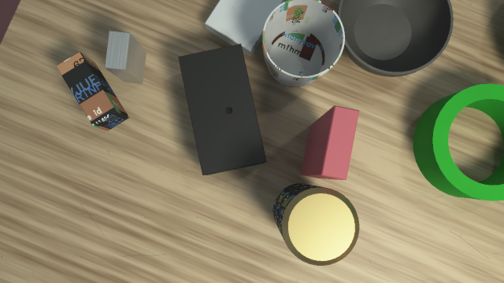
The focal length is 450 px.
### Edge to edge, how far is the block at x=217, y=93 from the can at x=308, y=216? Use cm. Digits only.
3

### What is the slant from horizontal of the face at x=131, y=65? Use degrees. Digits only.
90

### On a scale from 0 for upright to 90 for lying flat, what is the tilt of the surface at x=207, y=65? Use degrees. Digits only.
90

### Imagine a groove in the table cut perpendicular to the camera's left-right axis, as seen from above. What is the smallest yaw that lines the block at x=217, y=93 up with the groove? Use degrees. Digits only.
12

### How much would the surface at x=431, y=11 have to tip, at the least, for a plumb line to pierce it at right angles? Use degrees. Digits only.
60

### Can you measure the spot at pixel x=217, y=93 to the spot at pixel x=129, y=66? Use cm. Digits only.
8

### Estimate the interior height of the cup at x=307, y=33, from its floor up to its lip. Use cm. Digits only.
7

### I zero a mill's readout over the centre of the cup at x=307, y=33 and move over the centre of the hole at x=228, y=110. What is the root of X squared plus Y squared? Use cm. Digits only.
8

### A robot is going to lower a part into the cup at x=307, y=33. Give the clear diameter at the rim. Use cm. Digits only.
7

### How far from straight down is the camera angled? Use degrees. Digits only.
4

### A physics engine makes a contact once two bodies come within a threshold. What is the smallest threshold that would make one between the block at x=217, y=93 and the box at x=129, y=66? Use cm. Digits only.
4

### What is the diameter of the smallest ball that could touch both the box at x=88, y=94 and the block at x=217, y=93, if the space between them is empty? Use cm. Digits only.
6

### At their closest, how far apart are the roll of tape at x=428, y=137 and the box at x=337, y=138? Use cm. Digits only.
8

